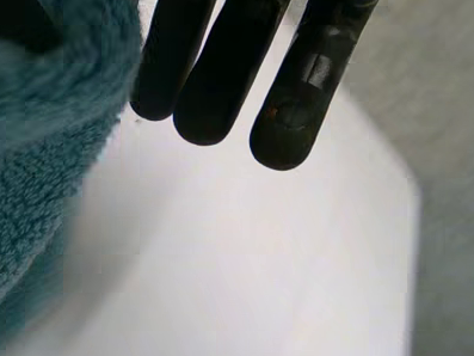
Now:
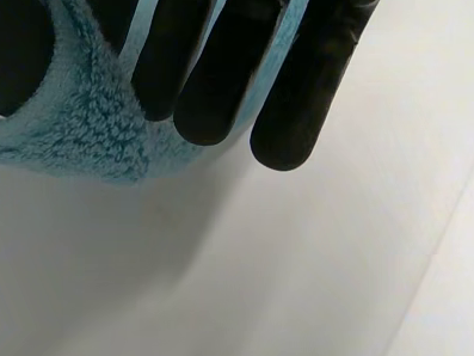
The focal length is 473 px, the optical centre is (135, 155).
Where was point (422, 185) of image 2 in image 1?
[249, 341]
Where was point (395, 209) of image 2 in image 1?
out of view
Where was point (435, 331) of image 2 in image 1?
out of view
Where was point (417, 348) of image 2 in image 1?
out of view
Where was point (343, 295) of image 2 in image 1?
out of view
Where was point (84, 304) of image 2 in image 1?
out of view
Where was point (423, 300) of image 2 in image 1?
out of view
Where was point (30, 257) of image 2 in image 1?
out of view
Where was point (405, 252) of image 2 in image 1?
out of view
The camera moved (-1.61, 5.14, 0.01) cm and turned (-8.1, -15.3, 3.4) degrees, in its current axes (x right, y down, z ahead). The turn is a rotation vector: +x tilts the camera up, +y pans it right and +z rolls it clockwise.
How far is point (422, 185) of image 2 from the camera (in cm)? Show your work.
In image 1: (249, 341)
Lens distortion: small
Without the rotation = (249, 341) rotated by (8.1, 15.3, -3.4) degrees = (397, 272)
Disparity in y = 272 - 185 = 87 px
Pixels from centre = 272 - 155 = 117 px
Depth = (focal length * move down - pixels from centre * move ahead) / disparity = (473 * 5.14 - 117 * 0.01) / 87 = (2431.22 - 1.17) / 87 = 2430.05 / 87 = 27.9 cm
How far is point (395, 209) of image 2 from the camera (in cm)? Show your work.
In image 1: out of view, so can't triangulate
Depth by eye ~ 26.2 cm
